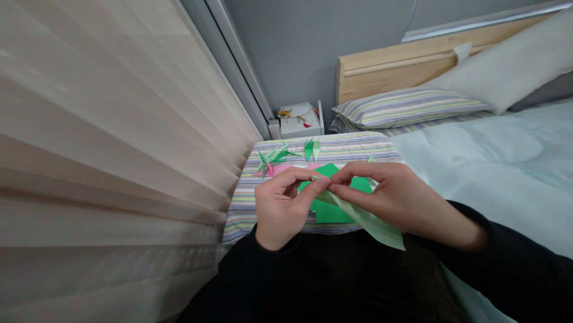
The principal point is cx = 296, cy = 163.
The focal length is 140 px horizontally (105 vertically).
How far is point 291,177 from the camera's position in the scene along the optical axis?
0.162 m

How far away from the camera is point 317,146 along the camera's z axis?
49.1cm

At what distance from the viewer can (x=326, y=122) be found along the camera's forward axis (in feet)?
4.857

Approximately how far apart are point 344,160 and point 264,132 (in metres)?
0.654

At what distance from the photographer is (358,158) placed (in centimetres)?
45.2

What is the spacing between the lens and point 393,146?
45.8 centimetres

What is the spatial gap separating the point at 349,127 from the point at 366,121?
256 millimetres

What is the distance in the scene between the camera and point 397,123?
30.49 inches

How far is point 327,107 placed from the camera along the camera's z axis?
1.255 meters

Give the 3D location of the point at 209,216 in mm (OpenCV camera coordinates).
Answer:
(-205, 165, 333)

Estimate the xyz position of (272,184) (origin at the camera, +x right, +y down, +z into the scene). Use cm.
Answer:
(-2.7, 3.1, 15.6)

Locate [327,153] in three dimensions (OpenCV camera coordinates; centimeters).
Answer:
(10.3, -4.6, 49.3)

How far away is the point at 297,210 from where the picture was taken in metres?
0.149

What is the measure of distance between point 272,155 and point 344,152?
242 mm

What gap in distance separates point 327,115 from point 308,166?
1.142 m

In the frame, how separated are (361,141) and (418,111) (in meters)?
0.557

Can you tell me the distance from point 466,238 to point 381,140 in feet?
1.464

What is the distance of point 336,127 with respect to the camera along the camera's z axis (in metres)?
1.255
